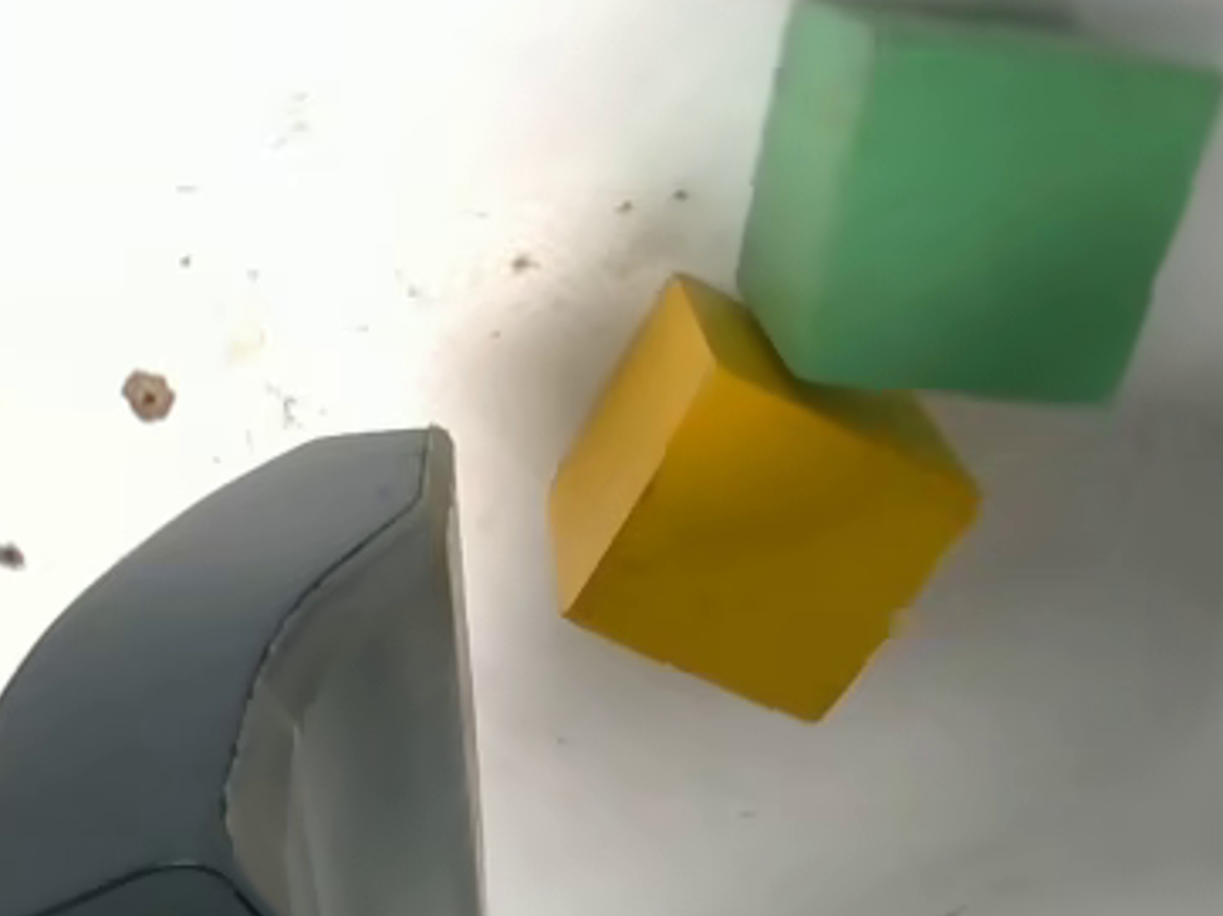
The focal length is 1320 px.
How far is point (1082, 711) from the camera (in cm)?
23.0
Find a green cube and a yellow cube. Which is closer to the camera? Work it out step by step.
Green cube: at (971, 184), depth ≈ 14.8 cm
Yellow cube: at (744, 515), depth ≈ 16.9 cm
Depths: 14.8 < 16.9
Closer: green cube
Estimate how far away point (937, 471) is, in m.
0.17
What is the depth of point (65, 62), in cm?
18.1
